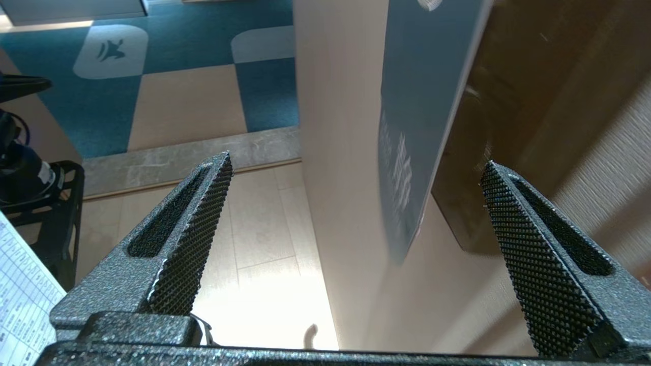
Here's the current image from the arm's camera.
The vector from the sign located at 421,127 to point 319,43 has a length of 56 cm.
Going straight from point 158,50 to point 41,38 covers 87 cm.
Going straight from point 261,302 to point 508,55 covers 102 cm.
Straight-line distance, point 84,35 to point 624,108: 297 cm.
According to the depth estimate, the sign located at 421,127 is 12 cm from the camera.
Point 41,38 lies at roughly 224 cm from the camera.
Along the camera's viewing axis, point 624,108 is 10 cm out.
